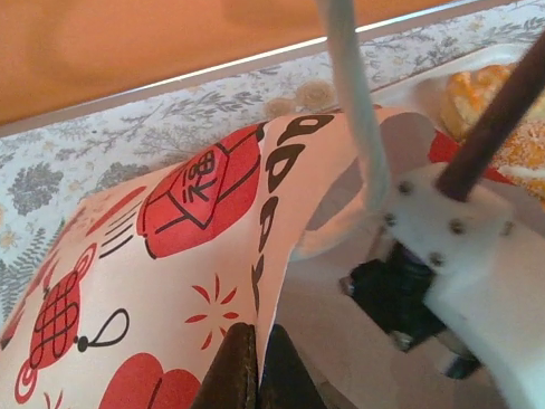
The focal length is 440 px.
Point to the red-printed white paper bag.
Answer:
(147,308)

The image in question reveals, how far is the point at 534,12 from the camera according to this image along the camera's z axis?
18.65 inches

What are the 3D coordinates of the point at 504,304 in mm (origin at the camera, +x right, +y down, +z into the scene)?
(58, 25, 113)

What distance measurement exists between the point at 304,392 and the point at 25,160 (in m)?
0.477

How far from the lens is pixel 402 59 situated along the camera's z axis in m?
0.460

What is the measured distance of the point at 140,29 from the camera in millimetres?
458

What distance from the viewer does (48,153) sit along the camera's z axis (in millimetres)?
451

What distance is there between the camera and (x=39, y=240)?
0.394 m

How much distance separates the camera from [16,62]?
0.452m

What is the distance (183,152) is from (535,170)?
299mm

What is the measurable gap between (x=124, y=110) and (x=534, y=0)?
0.466 metres

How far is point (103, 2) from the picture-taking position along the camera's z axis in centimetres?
42.5

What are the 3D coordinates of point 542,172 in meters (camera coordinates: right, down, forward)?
(0.193, -0.023, 0.321)

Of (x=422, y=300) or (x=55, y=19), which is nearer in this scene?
(x=422, y=300)

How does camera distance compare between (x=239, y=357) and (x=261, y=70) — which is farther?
(x=261, y=70)

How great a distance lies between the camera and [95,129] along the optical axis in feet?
1.514

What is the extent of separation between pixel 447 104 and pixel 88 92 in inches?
15.48

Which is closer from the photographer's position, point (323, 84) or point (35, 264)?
point (35, 264)
